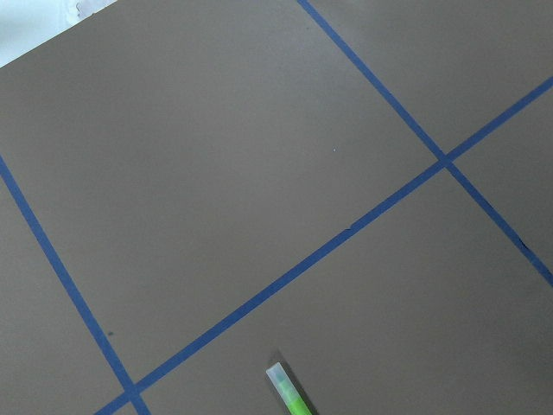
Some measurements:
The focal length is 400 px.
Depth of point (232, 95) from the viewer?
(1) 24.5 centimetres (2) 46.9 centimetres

(2) 46.9 centimetres

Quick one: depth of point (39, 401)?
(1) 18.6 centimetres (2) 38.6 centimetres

(2) 38.6 centimetres

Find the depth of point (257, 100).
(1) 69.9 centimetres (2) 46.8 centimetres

(2) 46.8 centimetres

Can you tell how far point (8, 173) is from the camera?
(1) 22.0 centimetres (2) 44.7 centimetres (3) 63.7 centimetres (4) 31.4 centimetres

(2) 44.7 centimetres

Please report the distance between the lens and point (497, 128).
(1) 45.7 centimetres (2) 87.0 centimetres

(1) 45.7 centimetres

